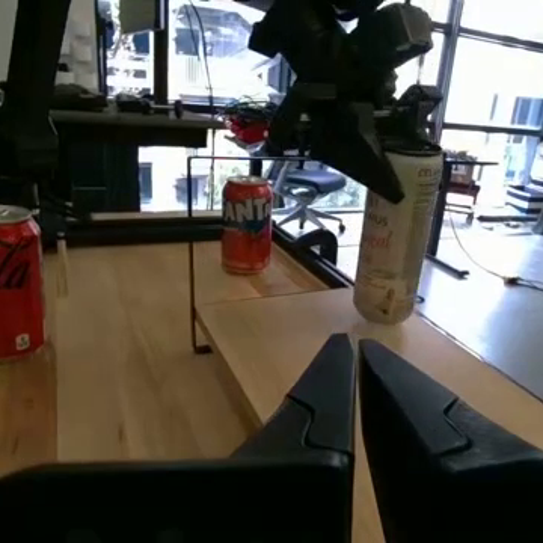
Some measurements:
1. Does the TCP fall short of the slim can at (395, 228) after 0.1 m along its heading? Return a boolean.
True
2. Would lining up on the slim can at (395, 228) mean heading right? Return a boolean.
True
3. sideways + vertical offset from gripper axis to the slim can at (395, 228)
Right by 0.050 m / down by 0.048 m
